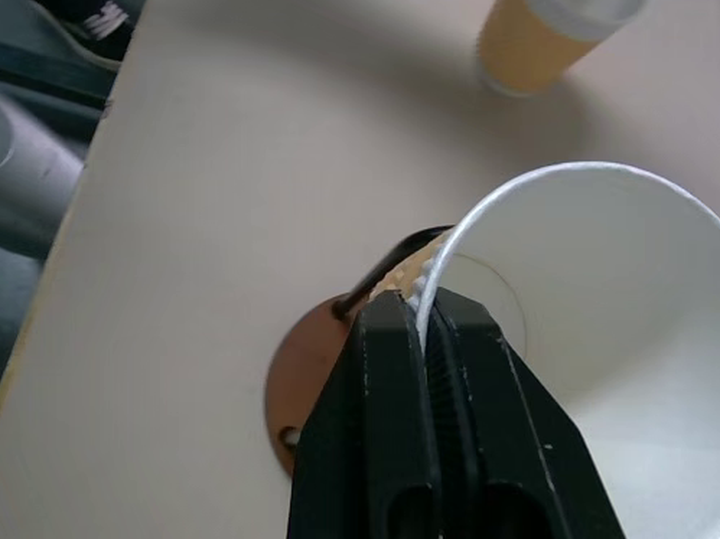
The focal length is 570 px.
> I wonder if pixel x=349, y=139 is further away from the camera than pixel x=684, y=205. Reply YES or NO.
YES.
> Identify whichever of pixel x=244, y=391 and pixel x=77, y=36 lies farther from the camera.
pixel x=77, y=36
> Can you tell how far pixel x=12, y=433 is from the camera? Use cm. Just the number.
23.7
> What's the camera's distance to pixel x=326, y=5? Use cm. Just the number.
33.4
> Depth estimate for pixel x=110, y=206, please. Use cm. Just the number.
27.2
